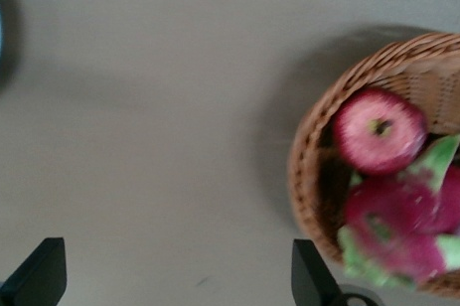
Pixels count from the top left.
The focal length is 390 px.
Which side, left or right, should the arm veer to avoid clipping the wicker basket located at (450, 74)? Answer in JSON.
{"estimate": "left"}
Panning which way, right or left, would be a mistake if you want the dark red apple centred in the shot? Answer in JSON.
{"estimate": "left"}
